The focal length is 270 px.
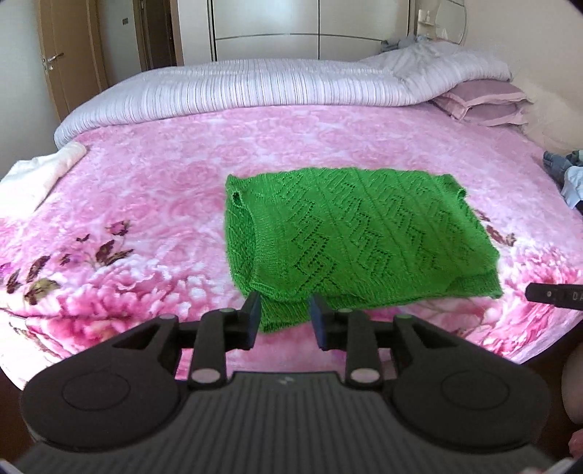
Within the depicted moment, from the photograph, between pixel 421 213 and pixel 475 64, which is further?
pixel 475 64

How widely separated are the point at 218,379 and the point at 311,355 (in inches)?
8.32

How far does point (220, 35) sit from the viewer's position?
58.97 inches

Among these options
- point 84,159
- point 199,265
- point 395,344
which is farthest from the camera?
point 84,159

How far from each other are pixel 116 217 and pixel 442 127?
3.087 ft

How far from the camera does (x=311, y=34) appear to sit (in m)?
1.609

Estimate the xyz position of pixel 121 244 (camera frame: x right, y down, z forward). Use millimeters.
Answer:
(-234, 10, 347)

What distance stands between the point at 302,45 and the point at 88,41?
167.2 cm

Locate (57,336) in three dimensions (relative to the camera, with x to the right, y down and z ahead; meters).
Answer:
(-0.273, 0.120, 0.230)

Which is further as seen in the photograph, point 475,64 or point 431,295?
point 475,64

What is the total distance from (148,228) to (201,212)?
88 mm

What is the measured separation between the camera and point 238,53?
1.613 m

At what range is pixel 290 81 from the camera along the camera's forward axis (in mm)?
794

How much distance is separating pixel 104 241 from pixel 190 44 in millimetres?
1732

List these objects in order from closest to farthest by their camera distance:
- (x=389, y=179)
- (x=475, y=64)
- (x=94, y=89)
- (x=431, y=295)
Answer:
(x=431, y=295)
(x=389, y=179)
(x=475, y=64)
(x=94, y=89)

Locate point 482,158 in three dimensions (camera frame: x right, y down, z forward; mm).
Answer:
(555, -220, 596)

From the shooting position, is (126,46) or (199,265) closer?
(199,265)

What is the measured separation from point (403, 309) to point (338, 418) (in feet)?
0.876

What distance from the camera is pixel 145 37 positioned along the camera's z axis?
5.403ft

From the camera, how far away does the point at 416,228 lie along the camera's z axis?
335 millimetres

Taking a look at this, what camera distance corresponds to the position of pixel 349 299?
276mm

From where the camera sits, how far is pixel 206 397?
53 millimetres

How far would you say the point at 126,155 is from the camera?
0.609 m
